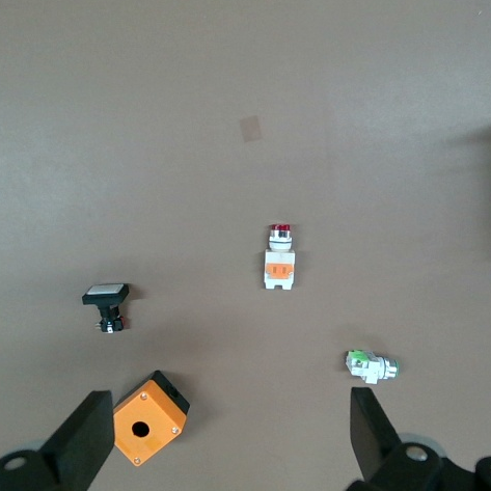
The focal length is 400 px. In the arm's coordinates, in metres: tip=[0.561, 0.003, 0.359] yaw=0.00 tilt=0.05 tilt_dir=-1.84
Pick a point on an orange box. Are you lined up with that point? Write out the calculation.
Orange box: at (151, 415)
Going straight down, the gripper lands at: (256, 254)
Offset right in the image ≈ -0.132 m
Offset up in the image ≈ -0.190 m
Image right, in the arm's axes = (cos(yaw), sin(yaw)) = (cos(0.00), sin(0.00)) = (1.000, 0.000)
Image up, in the arm's axes = (-sin(yaw), cos(yaw)) = (0.000, 1.000)
Move = offset right × image right + offset up × image up = -0.132 × (1.000, 0.000) + (-0.190) × (0.000, 1.000) = (-0.132, -0.190) m
Target = tip + move = (0.561, 0.003) + (-0.132, -0.190) = (0.429, -0.187) m
Distance to move = √((-0.132)² + (-0.190)²) = 0.231 m
Lined up (within 0.02 m)? 0.231 ≥ 0.02, so no
